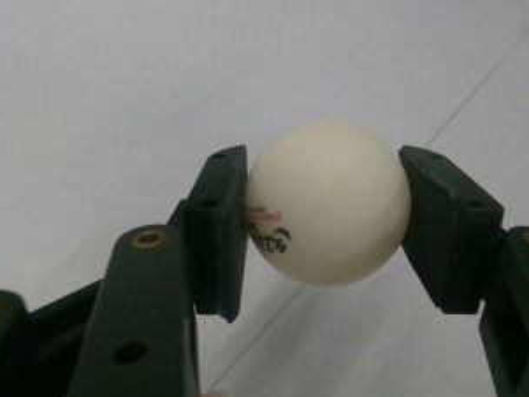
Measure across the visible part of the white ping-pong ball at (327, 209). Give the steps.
Physical size ≈ 4.5 cm
Edge pixels: (327, 122), (327, 285)
Apparent size = 285 - 122 = 163 px
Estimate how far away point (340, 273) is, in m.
0.101
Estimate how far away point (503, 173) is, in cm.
18.1
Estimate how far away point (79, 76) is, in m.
0.182
